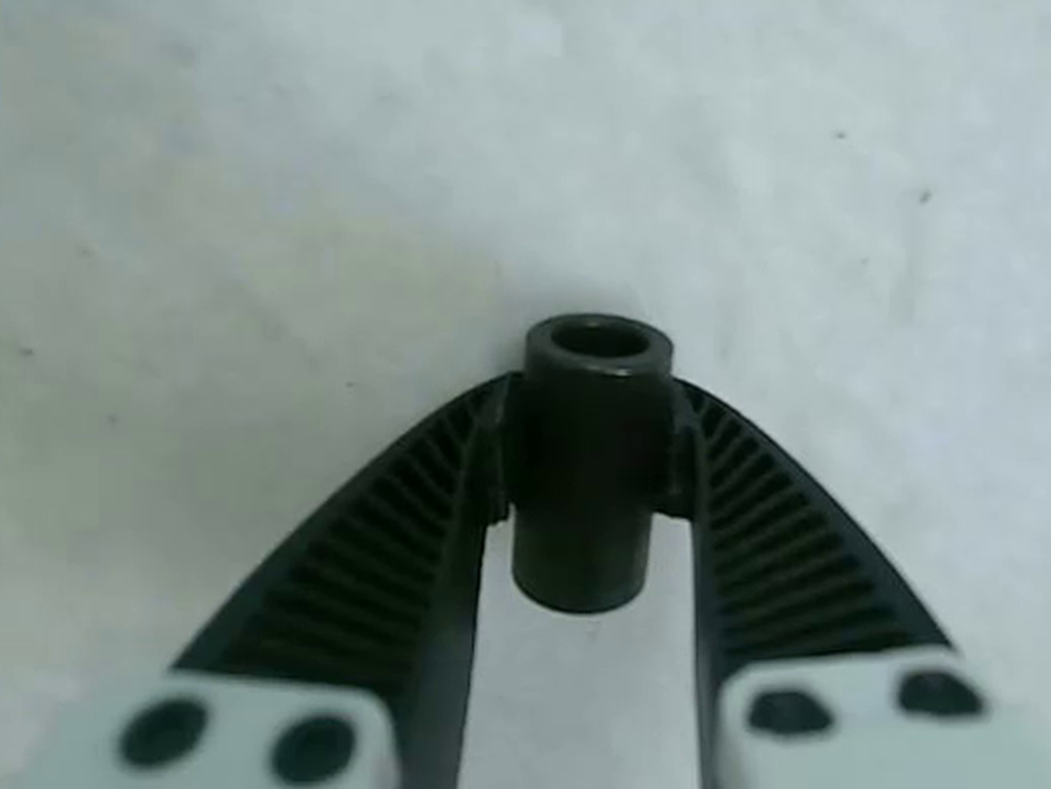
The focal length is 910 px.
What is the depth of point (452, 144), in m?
0.120
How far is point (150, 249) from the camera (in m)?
0.123
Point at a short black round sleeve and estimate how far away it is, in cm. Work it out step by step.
Location: (590, 477)
Endpoints: (596, 315), (596, 612)
Size in the image = 612 - 315 = 297 px
True size ≈ 4.1 cm
Distance = focal length * true size / size in the image = 910 * 4.1 / 297 = 12.6 cm
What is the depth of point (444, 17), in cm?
11.6
